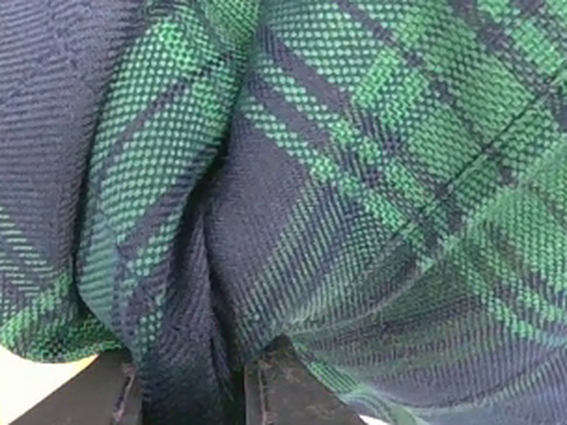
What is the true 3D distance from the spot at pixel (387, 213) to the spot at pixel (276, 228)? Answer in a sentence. The Euclidean distance from the spot at pixel (387, 213) to the spot at pixel (276, 228) measures 16 mm.
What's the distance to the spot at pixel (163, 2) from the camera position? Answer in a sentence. The spot at pixel (163, 2) sits 105 mm from the camera.
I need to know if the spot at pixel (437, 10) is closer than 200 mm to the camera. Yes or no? Yes
